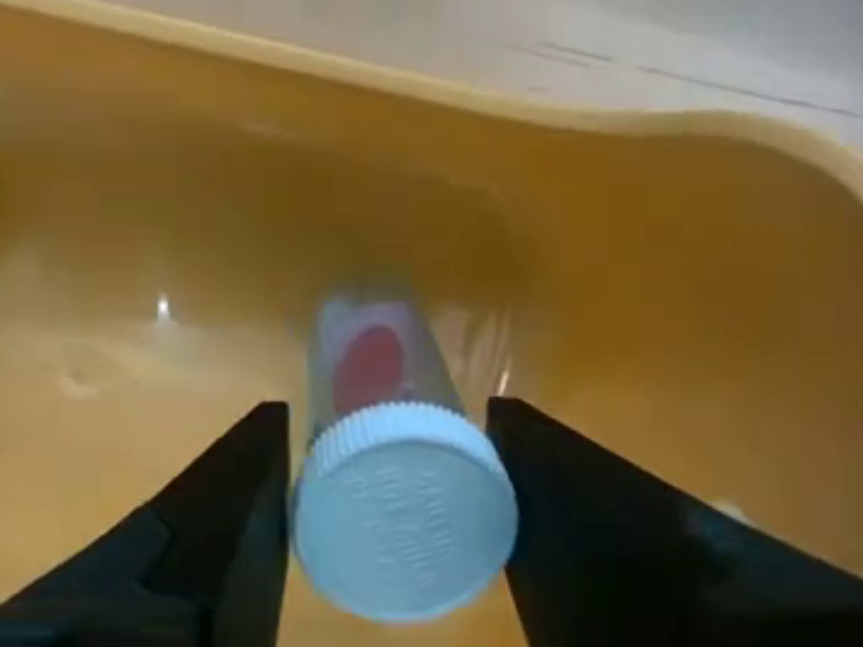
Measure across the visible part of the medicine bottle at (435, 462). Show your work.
Physical size: about 2.3 cm
Opposite edges: (308, 450), (504, 469)
Apparent size = sqrt((504 - 308)^2 + (469 - 450)^2) = 197 px
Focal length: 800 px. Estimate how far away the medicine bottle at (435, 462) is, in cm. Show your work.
Distance from the camera = focal length * physical size / apparent size = 800 * 2.3 / 197 = 9.3 cm
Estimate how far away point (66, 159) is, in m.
0.145
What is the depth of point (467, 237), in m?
0.151
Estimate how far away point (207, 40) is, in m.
0.097
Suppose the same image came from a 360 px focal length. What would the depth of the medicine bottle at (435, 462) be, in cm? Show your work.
Distance from the camera = focal length * physical size / apparent size = 360 * 2.3 / 197 = 4.2 cm
